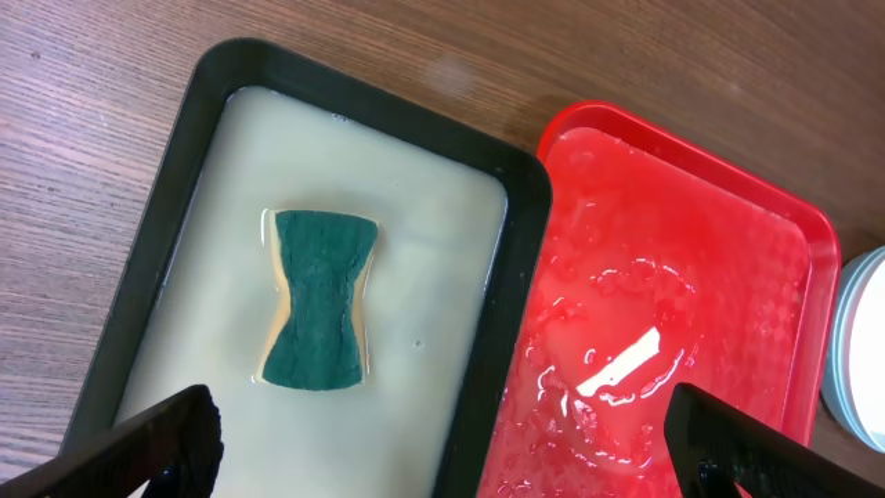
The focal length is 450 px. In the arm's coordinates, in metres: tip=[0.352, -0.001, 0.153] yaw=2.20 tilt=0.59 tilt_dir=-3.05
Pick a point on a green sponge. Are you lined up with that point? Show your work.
Green sponge: at (321, 241)
Going straight down, the gripper lands at: (352, 326)
Gap right in the image ≈ -0.017 m
Gap up in the image ≈ 0.042 m
Image right, in the arm's axes = (cos(yaw), sin(yaw)) = (cos(2.20), sin(2.20)) = (-0.589, 0.808)
Image up, in the arm's axes = (-sin(yaw), cos(yaw)) = (-0.808, -0.589)
Move = gap right · image right + gap up · image up = -0.017 · (-0.589, 0.808) + 0.042 · (-0.808, -0.589) = (-0.024, -0.038) m
New position = tip + move = (0.352, -0.001) + (-0.024, -0.038) = (0.328, -0.039) m
Length of the move = √((-0.024)² + (-0.038)²) = 0.045 m
Lined up (within 0.02 m)? 0.045 ≥ 0.02, so no
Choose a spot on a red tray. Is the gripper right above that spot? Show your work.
Red tray: at (693, 255)
Going straight down, the gripper lands at: (352, 326)
Gap right in the image ≈ 0.255 m
Gap up in the image ≈ 0.041 m
Image right, in the arm's axes = (cos(yaw), sin(yaw)) = (cos(2.20), sin(2.20)) = (-0.589, 0.808)
Image up, in the arm's axes = (-sin(yaw), cos(yaw)) = (-0.808, -0.589)
Move = gap right · image right + gap up · image up = 0.255 · (-0.589, 0.808) + 0.041 · (-0.808, -0.589) = (-0.183, 0.182) m
New position = tip + move = (0.352, -0.001) + (-0.183, 0.182) = (0.169, 0.181) m
Length of the move = √((-0.183)² + 0.182²) = 0.258 m
Lined up (within 0.02 m)? 0.258 ≥ 0.02, so no
